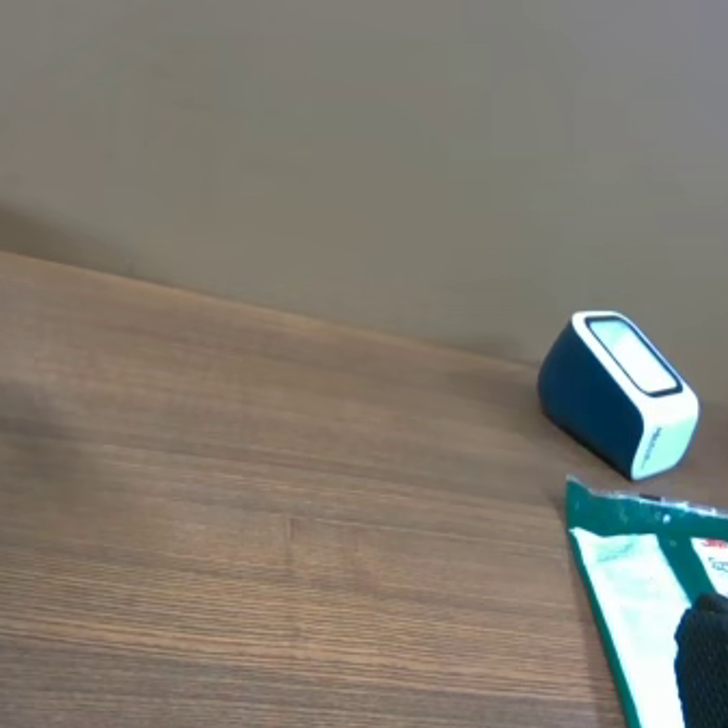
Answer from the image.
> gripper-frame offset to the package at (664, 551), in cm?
Move 21.7 centimetres to the right, 20.6 centimetres down and 27.2 centimetres forward.
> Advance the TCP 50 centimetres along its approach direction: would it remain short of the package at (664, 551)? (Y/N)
N
